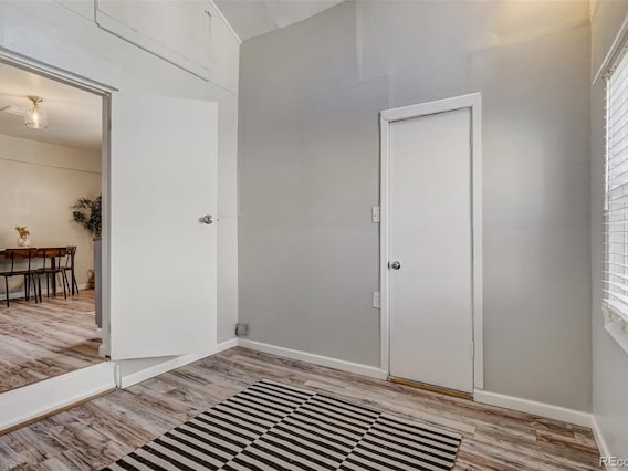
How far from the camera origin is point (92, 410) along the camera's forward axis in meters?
2.18

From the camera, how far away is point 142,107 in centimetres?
252

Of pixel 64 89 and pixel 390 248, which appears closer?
pixel 390 248

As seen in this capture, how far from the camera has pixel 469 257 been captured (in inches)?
91.2

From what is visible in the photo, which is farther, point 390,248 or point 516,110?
point 390,248

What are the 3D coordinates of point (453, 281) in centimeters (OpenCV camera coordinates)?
(98, 32, 237)

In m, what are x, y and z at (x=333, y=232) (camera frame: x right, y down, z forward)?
(0.17, -0.02, 2.90)

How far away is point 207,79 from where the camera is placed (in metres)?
3.13

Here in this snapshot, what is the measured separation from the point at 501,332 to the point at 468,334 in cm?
20

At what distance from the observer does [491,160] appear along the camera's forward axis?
7.35 feet

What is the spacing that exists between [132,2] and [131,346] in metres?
2.52

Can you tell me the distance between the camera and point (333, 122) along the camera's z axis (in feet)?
9.47

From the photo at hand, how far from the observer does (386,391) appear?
2440 millimetres

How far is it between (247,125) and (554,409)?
3.31 m

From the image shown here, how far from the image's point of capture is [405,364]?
2.57 metres

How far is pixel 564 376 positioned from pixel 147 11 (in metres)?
3.83

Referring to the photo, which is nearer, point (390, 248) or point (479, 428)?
point (479, 428)

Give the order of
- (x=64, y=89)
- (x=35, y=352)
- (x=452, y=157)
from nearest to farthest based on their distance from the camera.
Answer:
(x=452, y=157), (x=35, y=352), (x=64, y=89)

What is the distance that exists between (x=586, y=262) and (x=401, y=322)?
47.8 inches

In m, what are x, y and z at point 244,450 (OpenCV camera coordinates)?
(-0.36, 1.11, 1.76)

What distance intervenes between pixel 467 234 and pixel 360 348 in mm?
1221

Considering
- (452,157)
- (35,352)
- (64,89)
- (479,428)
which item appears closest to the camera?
(479,428)

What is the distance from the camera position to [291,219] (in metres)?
3.13
